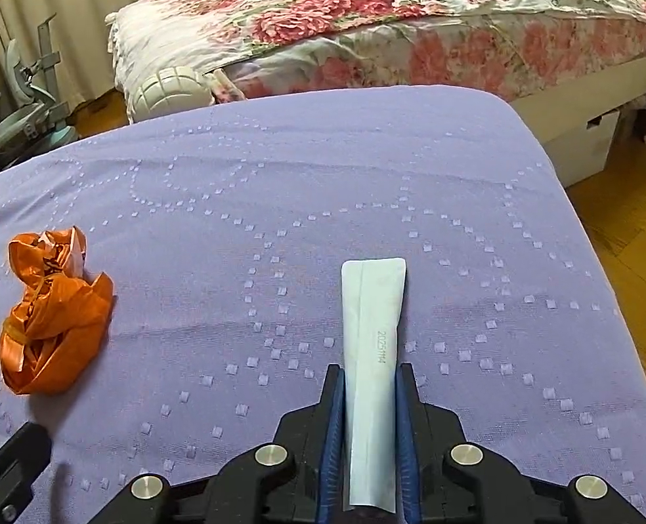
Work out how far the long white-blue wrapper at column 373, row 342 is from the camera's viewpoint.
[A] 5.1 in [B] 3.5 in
A
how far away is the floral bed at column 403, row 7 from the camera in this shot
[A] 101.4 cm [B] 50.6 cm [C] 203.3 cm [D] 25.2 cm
B
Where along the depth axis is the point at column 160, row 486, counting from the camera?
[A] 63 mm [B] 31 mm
A
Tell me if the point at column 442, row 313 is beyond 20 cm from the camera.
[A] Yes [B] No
B
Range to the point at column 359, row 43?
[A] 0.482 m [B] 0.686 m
A
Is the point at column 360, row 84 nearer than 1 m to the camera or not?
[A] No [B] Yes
B
